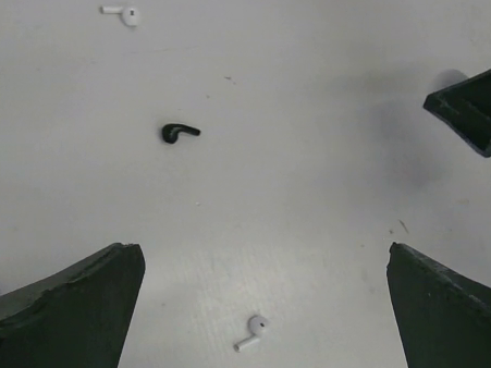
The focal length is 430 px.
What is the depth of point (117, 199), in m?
0.327
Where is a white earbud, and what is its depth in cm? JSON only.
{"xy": [258, 323], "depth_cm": 33.9}
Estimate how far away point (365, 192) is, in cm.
40.6
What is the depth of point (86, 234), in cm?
31.4
